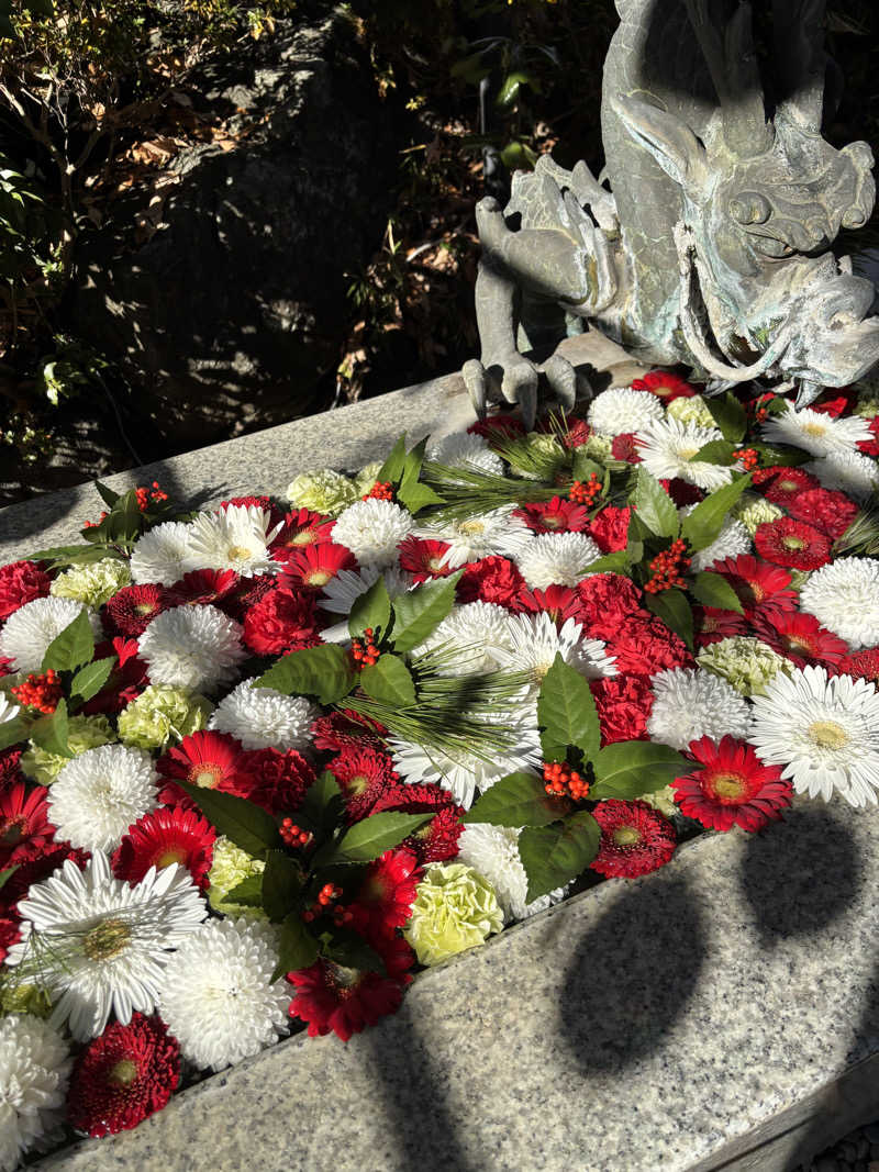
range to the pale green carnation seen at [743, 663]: 78.4cm.
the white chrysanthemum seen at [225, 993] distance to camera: 62.4cm.
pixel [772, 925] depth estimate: 66.2cm.
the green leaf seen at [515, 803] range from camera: 69.5cm.
